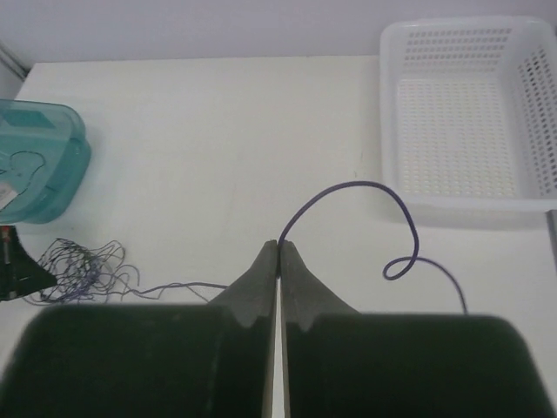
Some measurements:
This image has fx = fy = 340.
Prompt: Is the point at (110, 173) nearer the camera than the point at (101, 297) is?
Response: Nope.

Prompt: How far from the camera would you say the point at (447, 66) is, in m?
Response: Around 0.650 meters.

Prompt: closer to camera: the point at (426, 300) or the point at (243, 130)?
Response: The point at (426, 300).

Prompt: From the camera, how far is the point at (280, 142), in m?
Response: Around 0.661 meters.

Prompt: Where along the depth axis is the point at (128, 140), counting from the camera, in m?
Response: Around 0.713 meters.

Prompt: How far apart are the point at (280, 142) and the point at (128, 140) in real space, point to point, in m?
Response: Around 0.326 meters.

